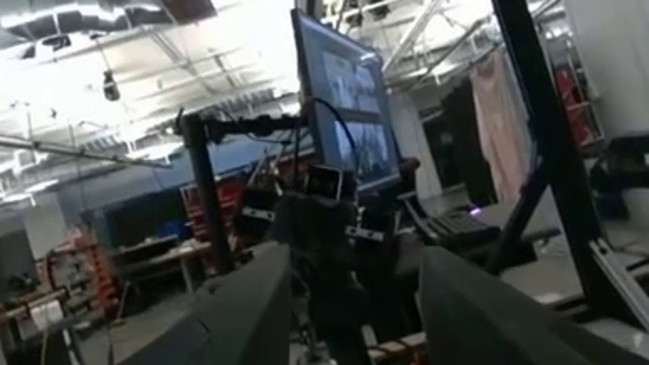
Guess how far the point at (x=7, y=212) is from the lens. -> 468.4 cm
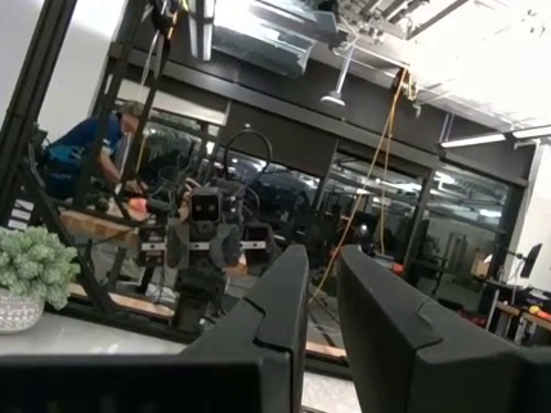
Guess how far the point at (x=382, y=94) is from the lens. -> 488.3 cm
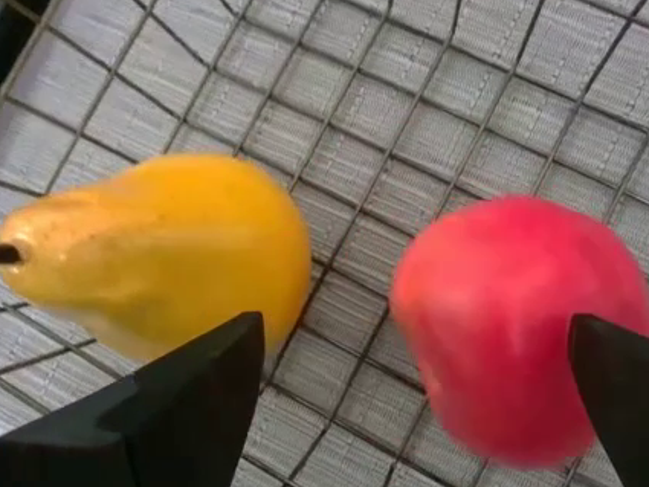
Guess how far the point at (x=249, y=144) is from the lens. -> 20.0 cm
